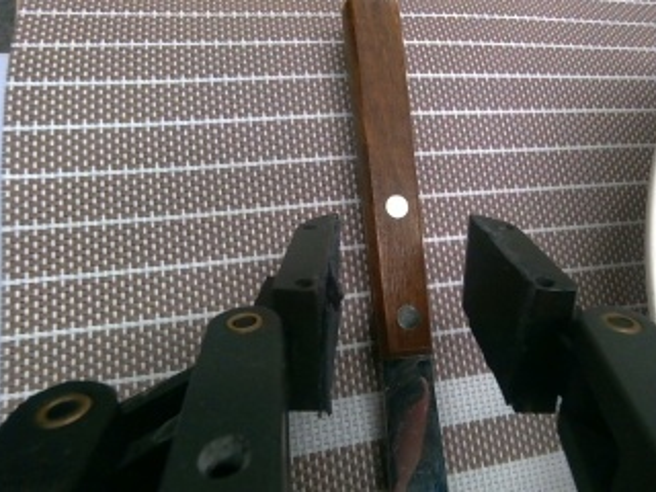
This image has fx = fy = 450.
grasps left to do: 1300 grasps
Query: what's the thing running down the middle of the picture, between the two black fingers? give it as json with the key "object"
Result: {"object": "knife"}
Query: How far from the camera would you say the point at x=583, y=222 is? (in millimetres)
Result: ~129 mm
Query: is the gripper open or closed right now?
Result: the gripper is open.
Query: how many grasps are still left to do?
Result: there are 1300 grasps left to do.
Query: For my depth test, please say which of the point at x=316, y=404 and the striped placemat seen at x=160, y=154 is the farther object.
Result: the striped placemat seen at x=160, y=154
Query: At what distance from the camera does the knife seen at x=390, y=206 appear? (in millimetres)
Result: ~111 mm
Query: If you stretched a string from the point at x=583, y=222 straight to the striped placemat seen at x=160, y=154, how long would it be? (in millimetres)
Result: ~122 mm
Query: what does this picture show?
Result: a black gripper is held over a wooden-handled knife lying on a brown and white striped woven mat.
